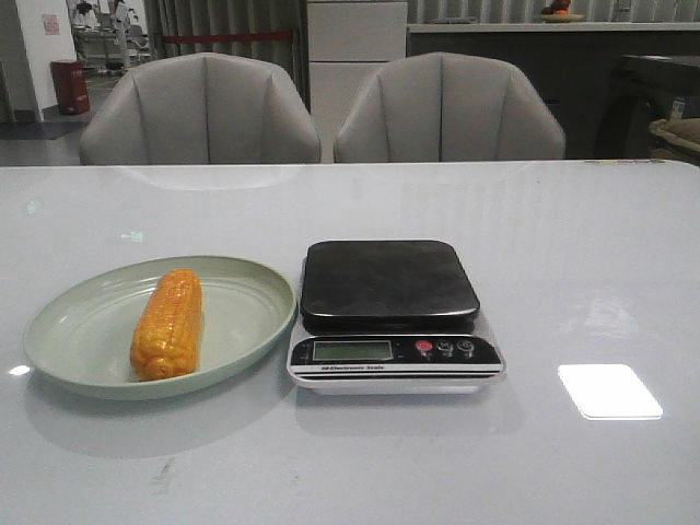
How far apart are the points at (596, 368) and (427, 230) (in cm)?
30.4
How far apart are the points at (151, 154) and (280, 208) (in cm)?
56.1
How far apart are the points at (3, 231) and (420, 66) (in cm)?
91.9
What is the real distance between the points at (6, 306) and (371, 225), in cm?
40.3
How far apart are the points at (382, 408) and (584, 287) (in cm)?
27.5
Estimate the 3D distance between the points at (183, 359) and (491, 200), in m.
0.539
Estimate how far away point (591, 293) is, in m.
0.507
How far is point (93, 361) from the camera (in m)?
0.398
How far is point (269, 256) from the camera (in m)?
0.598
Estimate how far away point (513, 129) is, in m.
1.148
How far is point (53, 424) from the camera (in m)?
0.347
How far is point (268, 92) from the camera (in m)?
1.189
